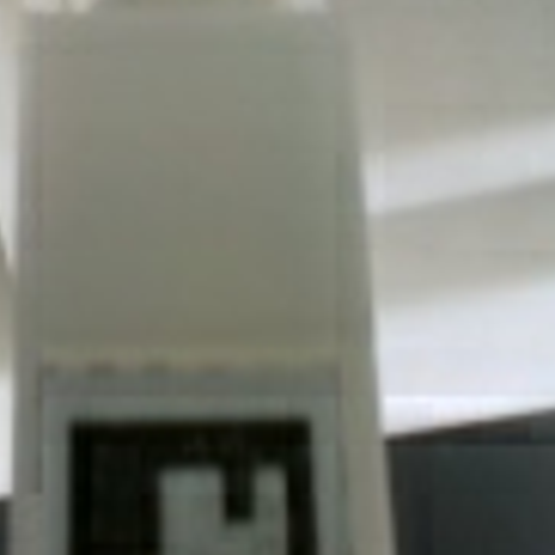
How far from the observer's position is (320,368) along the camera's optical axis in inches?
3.22

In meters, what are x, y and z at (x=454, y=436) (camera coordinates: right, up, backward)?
(0.038, -0.020, -0.219)

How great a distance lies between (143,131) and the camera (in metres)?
0.084

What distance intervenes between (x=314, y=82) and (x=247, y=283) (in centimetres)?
1.3

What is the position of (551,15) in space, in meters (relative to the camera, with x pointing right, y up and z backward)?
(0.034, 0.019, -0.128)

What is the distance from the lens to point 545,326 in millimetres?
141

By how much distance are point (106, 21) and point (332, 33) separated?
21mm

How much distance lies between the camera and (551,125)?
12.5 centimetres

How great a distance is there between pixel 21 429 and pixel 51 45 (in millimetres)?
20

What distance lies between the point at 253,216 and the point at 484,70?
0.053 metres

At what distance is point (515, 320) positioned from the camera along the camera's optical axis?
0.460ft

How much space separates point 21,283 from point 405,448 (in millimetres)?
151

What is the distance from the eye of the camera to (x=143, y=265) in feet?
0.266

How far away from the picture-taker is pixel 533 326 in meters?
0.141

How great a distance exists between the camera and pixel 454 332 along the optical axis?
0.140 metres

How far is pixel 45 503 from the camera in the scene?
7.6cm

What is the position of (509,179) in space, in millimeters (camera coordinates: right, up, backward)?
(29, 7, -128)
